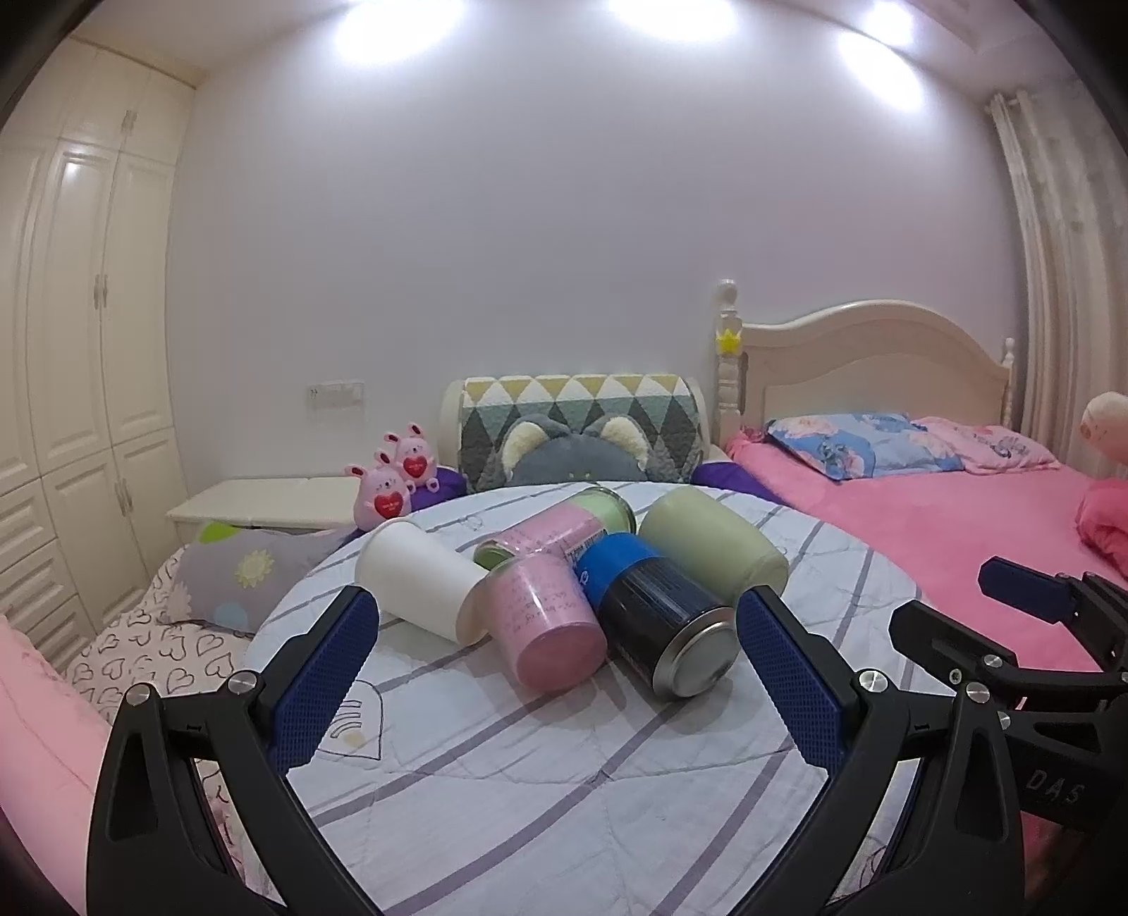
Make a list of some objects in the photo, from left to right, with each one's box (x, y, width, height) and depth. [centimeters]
gray plush pillow: [164, 524, 188, 109], 84.9 cm
pink pig figurine: [346, 451, 69, 80], 74.6 cm
white paper cup: [355, 518, 132, 128], 25.9 cm
pink pig figurine: [384, 423, 56, 70], 97.7 cm
pink green can: [474, 487, 163, 82], 31.5 cm
pink cup: [477, 553, 130, 140], 21.1 cm
gray plush pillow: [501, 415, 149, 71], 105.8 cm
black blue can: [575, 533, 165, 166], 19.9 cm
light green cup: [638, 485, 152, 122], 27.5 cm
blue floral pillow: [766, 414, 197, 67], 100.5 cm

